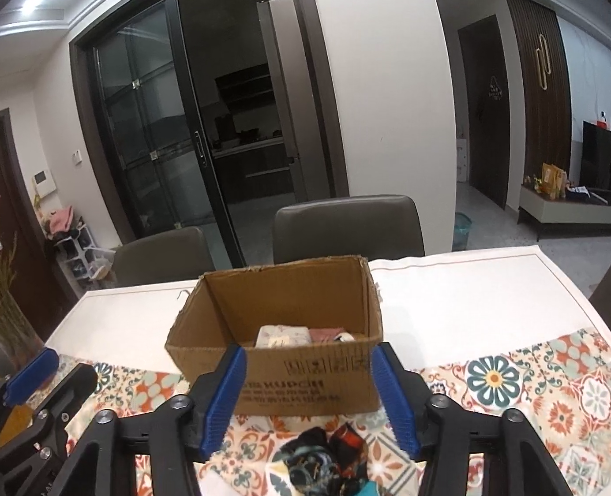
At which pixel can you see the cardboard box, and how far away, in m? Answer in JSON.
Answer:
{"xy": [304, 383], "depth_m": 0.261}

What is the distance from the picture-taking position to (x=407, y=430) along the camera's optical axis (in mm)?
65

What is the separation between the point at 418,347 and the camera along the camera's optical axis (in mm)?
377

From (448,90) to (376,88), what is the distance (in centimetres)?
37.0

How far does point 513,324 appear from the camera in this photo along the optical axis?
0.36 metres

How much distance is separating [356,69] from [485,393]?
1.32m

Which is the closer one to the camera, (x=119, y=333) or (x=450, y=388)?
(x=450, y=388)

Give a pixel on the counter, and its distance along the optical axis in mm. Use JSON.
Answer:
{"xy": [458, 291], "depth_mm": 467}

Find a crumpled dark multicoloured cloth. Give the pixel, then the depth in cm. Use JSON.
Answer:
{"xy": [335, 471], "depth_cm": 19.7}

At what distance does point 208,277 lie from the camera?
1.253 feet

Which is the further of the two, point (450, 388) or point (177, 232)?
point (177, 232)

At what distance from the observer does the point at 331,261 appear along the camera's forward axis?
0.36m

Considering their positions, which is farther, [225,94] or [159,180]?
[225,94]

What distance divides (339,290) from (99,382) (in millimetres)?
531

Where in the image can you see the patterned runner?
[569, 396]

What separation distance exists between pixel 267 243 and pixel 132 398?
2120 mm

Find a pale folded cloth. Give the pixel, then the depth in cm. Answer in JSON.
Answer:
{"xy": [283, 336], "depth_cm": 36.1}

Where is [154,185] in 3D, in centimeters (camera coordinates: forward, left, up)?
(156.6, 98.7, 43.2)

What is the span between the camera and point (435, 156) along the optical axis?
1.23m

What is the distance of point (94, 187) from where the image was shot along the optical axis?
56.71 inches

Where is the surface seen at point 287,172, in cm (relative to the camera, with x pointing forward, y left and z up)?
(330.0, 21.9, 94.2)

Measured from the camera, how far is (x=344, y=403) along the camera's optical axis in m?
0.28
